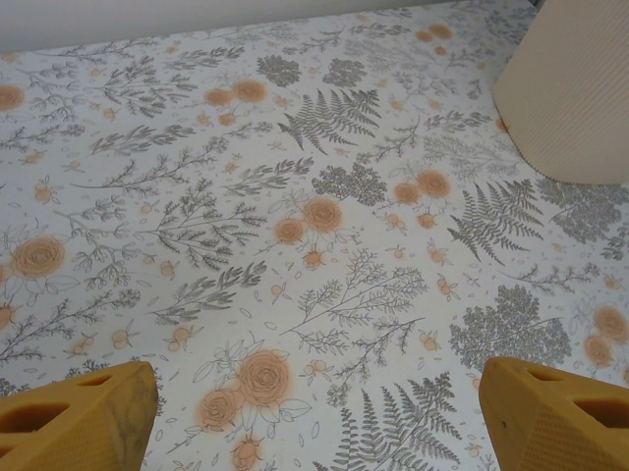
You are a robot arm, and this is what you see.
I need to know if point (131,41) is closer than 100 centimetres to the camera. Yes.
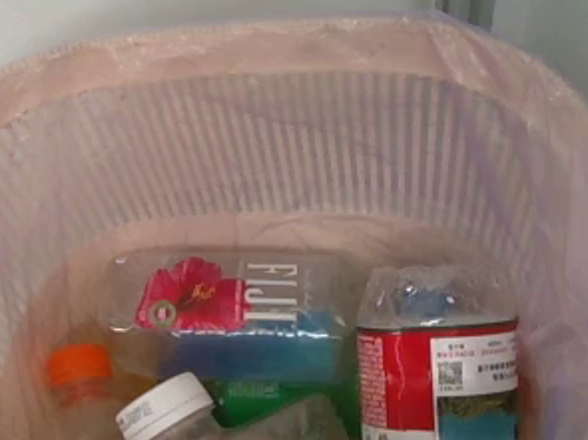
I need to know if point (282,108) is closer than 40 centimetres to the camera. Yes.
